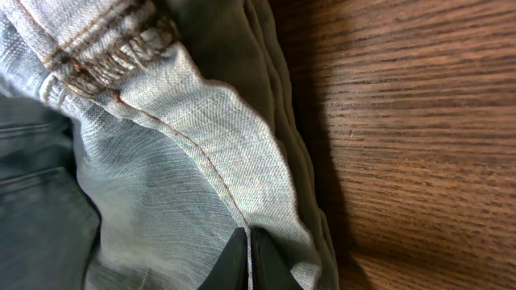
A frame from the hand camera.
Operator: which direction should the robot hand go, and how much, to face the denim at <219, 113> straight on
(A) left: 10 mm; up: 48 mm (B) left: 10 mm; down: 48 mm
Robot: A
